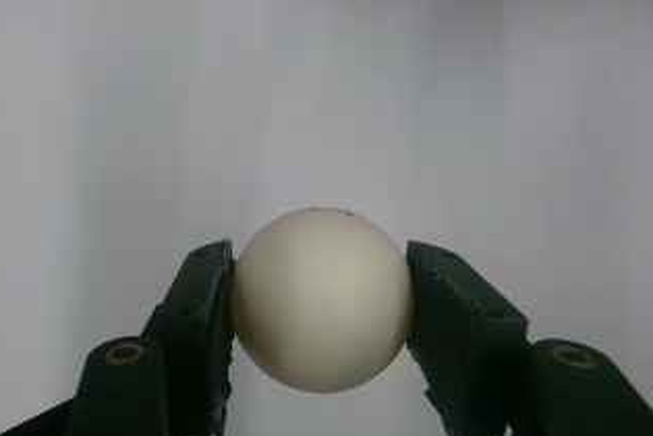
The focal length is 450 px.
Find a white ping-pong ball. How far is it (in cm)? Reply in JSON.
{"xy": [320, 283], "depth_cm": 7.6}
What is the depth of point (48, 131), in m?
0.287
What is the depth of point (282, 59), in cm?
27.3
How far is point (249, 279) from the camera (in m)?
0.083
